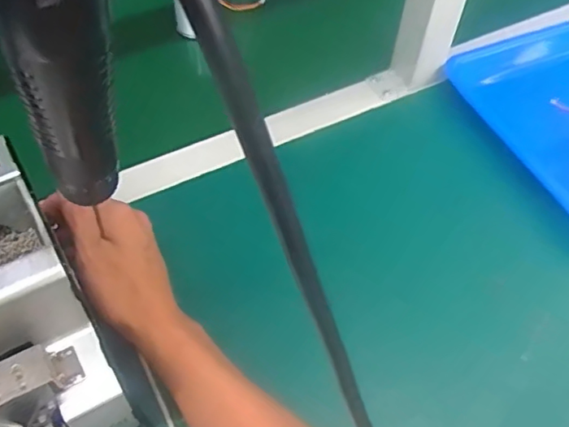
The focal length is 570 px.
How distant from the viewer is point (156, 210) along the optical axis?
53.7 centimetres

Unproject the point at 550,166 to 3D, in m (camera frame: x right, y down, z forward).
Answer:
(0.256, -0.044, 0.579)

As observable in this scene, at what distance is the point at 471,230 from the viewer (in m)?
0.526

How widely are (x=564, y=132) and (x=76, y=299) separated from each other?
0.508 meters

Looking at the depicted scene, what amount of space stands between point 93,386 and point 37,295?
0.228 ft

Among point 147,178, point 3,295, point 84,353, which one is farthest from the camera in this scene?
point 147,178

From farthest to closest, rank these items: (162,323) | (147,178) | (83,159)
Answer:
(147,178) > (162,323) > (83,159)

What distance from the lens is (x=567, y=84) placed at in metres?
0.652

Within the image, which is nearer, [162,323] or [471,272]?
[162,323]

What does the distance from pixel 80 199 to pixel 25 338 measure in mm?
110

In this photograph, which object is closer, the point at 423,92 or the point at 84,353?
the point at 84,353

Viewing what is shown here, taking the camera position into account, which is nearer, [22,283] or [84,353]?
[22,283]

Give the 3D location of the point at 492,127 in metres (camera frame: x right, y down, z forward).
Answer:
(0.207, -0.085, 0.600)

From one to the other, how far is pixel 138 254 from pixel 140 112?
159 mm

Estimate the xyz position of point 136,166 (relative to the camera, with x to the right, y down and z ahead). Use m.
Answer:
(-0.146, -0.046, 0.560)

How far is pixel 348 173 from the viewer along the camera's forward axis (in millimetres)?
501

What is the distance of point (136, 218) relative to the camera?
0.435 m

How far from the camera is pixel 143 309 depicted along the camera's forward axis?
0.403 m

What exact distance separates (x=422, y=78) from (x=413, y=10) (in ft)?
0.253

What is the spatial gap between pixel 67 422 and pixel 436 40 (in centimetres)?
47.8

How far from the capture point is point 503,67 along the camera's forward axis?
0.650m

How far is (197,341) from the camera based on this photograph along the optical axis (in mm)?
399

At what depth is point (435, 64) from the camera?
24.40 inches
